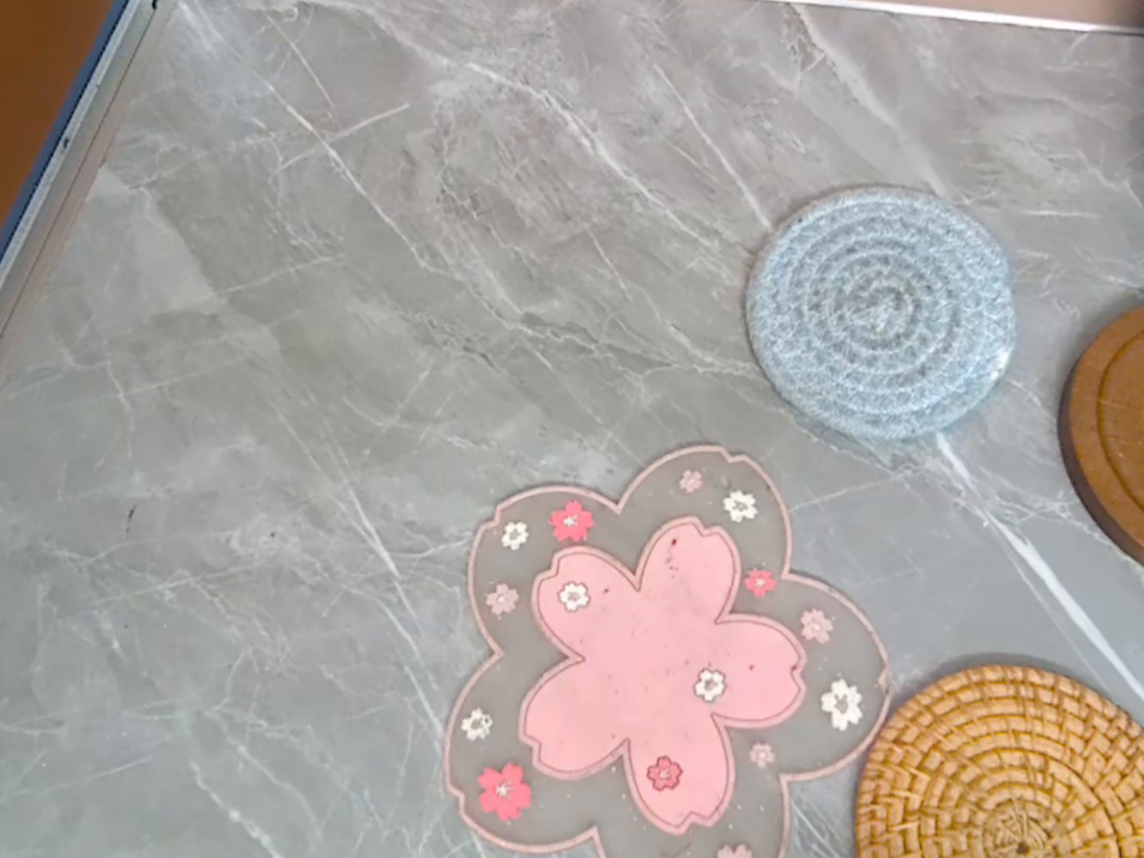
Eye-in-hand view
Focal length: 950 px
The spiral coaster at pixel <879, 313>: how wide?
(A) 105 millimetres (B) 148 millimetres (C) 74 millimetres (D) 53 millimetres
A
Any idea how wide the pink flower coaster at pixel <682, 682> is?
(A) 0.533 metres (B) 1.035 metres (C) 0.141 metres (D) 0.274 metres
C
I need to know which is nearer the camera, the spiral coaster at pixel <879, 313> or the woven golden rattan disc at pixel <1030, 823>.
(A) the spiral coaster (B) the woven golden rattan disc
B
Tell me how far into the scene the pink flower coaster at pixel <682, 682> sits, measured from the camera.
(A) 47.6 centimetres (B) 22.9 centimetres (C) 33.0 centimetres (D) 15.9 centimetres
C
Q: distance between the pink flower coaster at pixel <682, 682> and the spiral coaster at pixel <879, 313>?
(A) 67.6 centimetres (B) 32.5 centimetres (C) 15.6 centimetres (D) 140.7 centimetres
C
